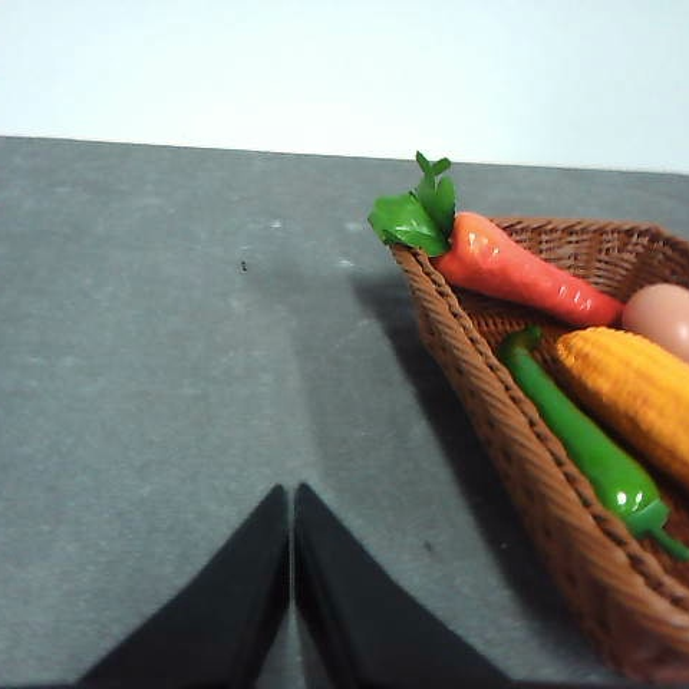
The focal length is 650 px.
closer to TCP (the carrot at (526, 270)/the green chili pepper at (584, 439)): green chili pepper
sideways move to the small peach-pink ball at (672, 319) (m; positive means right): +0.205
nearest fingertip candidate the corn at (663, 401) vs the wicker basket at (540, 460): wicker basket
